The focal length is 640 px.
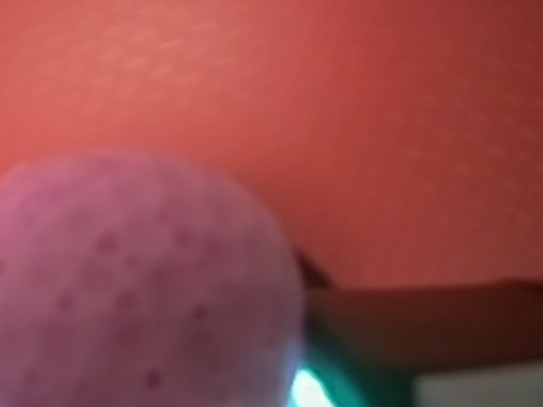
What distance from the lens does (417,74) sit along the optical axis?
208 millimetres

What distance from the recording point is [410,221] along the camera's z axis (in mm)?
216

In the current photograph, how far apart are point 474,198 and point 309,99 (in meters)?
0.061

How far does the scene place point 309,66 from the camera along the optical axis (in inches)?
7.98

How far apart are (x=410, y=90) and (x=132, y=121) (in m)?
0.086

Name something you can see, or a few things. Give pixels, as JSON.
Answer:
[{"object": "pink ball", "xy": [107, 367]}]

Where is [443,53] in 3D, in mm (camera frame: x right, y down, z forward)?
(53, -46, 208)

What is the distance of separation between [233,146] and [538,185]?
0.317ft

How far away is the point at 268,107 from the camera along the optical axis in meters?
0.203

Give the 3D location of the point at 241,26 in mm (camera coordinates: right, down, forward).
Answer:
(-8, -54, 197)

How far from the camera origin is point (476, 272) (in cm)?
22.2

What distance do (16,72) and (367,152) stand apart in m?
0.113

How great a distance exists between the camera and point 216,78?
199 mm

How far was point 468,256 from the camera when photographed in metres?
0.221

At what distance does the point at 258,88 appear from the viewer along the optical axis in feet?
0.661
